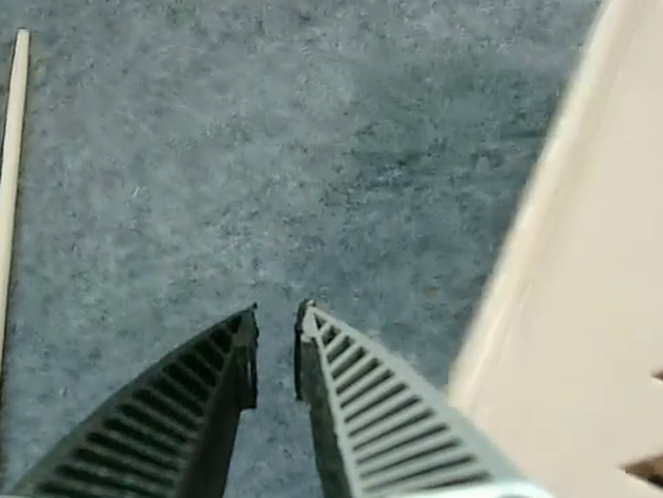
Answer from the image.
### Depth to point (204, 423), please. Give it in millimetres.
98 mm

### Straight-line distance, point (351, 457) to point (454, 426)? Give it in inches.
0.6 in

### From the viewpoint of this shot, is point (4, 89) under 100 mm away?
nope

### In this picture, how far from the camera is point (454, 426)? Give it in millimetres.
95 mm

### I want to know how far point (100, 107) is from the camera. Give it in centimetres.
24.1 cm

